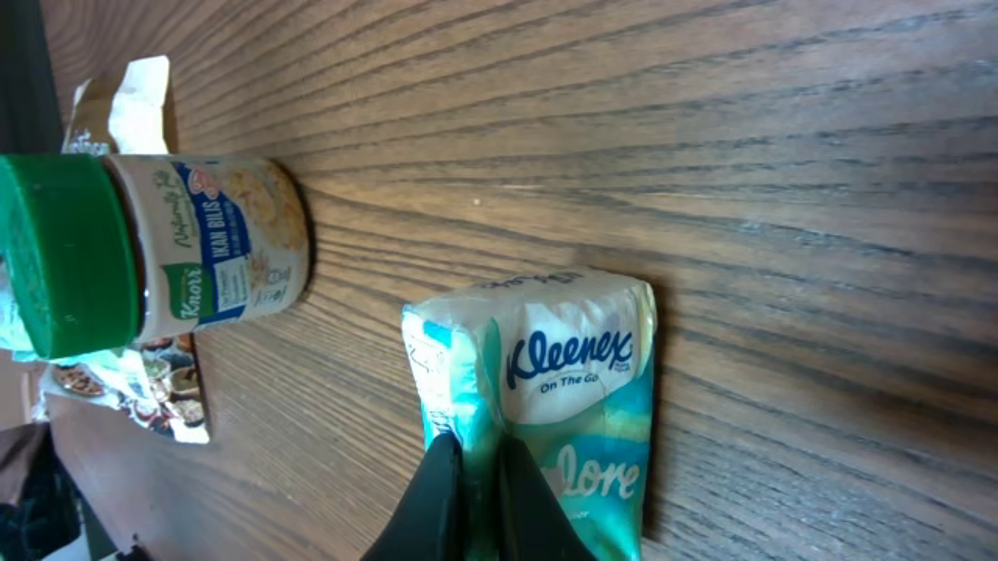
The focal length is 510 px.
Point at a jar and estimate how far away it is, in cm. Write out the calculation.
Position in the image: (234, 256)
Edges: (156, 156), (156, 337)
Apparent size = 337 - 156 = 181 px
Physical size: about 6.1 cm
Depth = focal length * physical size / apparent size = 510 * 6.1 / 181 = 17.2 cm
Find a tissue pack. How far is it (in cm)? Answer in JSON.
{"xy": [569, 374], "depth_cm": 9.9}
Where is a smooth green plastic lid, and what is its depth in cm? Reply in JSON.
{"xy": [64, 248], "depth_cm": 14.2}
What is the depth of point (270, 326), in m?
0.24
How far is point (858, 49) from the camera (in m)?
0.09
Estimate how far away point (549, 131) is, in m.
0.13
